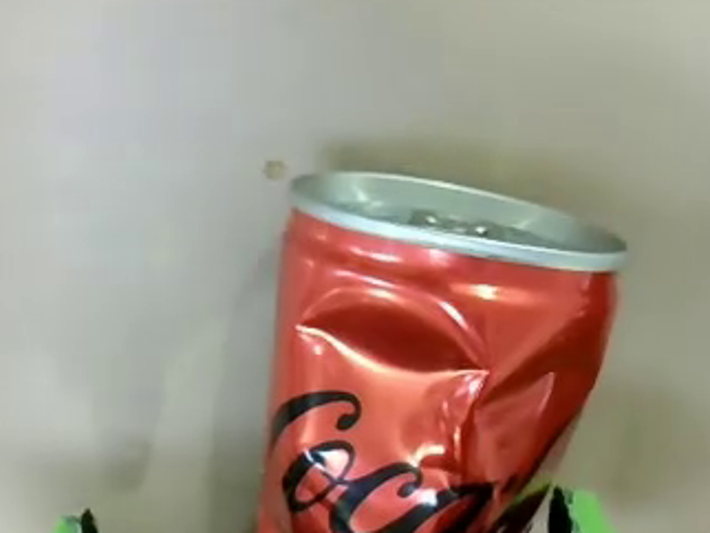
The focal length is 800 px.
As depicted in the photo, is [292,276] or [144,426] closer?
[292,276]

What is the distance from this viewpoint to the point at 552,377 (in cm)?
10.8

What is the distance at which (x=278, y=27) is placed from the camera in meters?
0.132

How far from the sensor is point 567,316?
4.17 inches

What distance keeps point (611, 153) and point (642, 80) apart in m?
0.014

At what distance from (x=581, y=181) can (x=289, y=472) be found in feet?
0.229

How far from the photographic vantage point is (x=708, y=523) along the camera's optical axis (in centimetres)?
14.8

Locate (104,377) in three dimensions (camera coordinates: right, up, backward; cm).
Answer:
(-4.7, -2.1, -14.6)

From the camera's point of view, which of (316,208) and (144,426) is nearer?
(316,208)

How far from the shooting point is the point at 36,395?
14.6cm

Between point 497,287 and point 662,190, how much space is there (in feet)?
0.163

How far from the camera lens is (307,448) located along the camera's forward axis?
11.1 centimetres

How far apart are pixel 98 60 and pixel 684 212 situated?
0.347ft

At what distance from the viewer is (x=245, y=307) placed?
0.144 metres

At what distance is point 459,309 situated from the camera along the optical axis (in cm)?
10.5

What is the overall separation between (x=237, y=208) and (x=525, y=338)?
59mm

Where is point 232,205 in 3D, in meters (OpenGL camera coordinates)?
(-0.021, 0.011, -0.140)

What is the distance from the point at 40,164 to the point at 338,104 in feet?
0.176

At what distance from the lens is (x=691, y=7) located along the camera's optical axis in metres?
0.127

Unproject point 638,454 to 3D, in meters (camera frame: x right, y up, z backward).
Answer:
(0.055, -0.035, -0.146)

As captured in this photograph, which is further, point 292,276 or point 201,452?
point 201,452
